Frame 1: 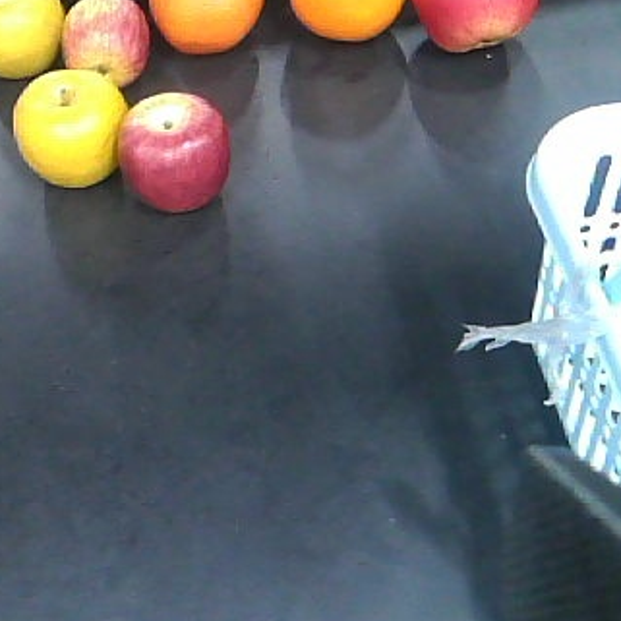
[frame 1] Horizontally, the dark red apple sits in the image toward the left.
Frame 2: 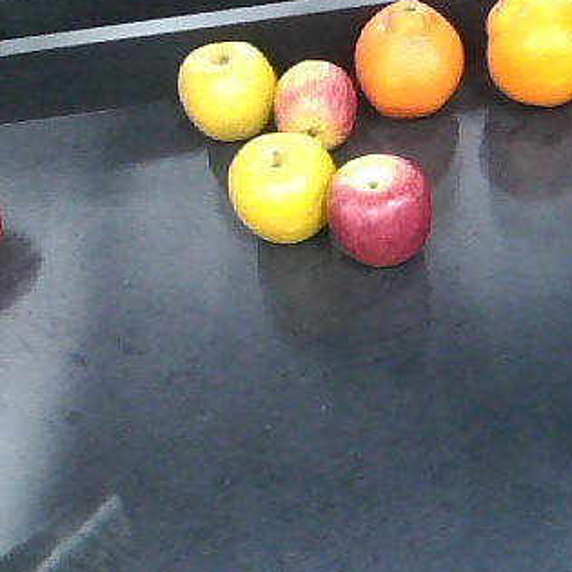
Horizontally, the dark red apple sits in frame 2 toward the right.
